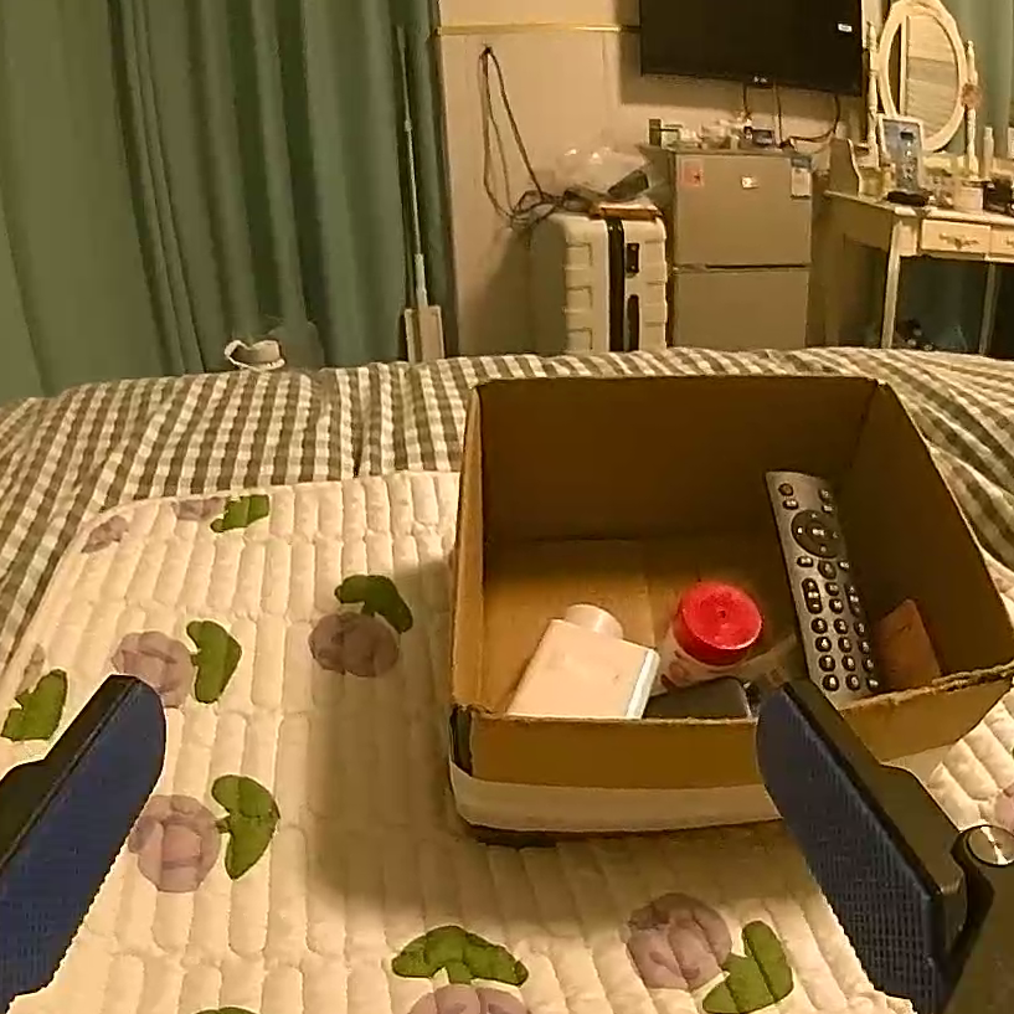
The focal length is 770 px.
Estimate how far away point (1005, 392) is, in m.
0.482
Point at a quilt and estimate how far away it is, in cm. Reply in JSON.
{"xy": [302, 925], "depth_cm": 24.7}
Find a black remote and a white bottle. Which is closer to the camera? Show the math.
Black remote: at (825, 585), depth ≈ 32.0 cm
White bottle: at (580, 665), depth ≈ 28.7 cm
Comparison: 28.7 < 32.0
Closer: white bottle
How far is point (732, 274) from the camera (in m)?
1.836
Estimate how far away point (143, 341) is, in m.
2.101
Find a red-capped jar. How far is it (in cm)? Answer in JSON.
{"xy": [717, 622], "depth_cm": 29.5}
